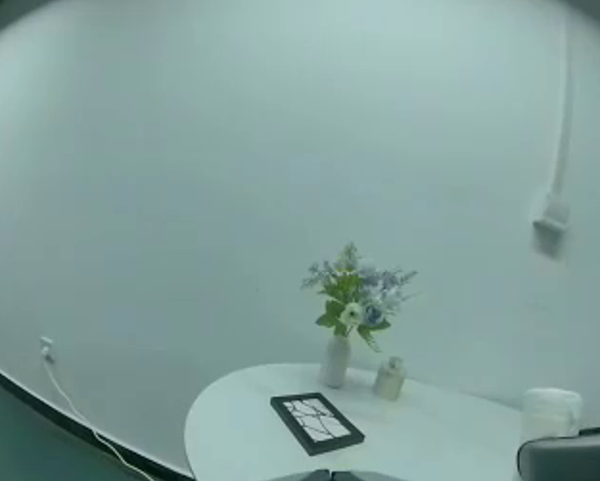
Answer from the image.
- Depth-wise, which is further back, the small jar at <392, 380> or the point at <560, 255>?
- the point at <560, 255>
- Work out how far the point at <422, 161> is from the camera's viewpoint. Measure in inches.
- 31.1 inches
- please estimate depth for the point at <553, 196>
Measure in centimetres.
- 67.4 centimetres
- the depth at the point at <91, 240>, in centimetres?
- 100.2 centimetres
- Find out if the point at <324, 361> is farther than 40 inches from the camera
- no
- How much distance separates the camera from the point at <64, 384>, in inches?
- 39.6 inches
